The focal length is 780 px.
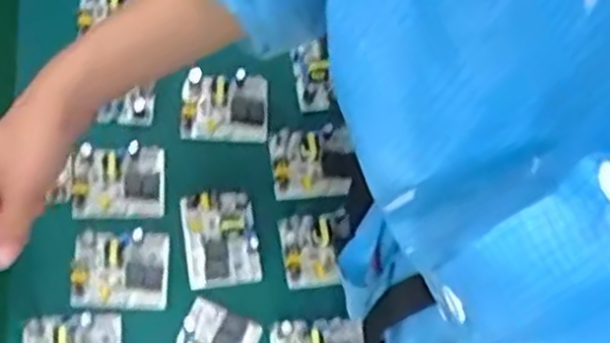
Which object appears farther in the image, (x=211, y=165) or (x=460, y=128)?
(x=211, y=165)

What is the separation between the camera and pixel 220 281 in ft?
2.242

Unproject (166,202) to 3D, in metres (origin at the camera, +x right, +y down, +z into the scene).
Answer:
(-0.127, 0.028, 0.703)

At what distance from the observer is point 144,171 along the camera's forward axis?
71.1cm

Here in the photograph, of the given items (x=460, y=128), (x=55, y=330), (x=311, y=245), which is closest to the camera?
(x=460, y=128)

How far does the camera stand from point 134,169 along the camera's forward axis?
70.4cm

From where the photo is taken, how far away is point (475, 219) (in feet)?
1.304

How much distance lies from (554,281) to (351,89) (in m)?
0.124

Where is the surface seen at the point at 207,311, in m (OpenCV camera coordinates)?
(-0.083, 0.118, 0.656)

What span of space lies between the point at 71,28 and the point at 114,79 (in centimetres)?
34.9

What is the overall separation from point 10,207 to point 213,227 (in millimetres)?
216

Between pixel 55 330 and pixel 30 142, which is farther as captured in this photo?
pixel 55 330

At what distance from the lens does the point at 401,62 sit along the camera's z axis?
0.344 m

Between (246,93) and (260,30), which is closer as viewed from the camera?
(260,30)

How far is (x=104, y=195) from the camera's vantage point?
69.4cm

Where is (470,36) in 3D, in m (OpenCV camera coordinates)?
(0.063, -0.052, 0.311)

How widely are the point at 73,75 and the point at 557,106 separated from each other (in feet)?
0.948

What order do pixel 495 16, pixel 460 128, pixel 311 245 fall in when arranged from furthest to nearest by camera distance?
pixel 311 245 > pixel 460 128 > pixel 495 16

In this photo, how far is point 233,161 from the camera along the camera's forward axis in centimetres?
73.9

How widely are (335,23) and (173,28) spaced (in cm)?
17.9

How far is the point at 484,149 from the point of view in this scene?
0.363m

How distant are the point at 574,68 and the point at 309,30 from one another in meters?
0.220

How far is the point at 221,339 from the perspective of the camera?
0.654 meters
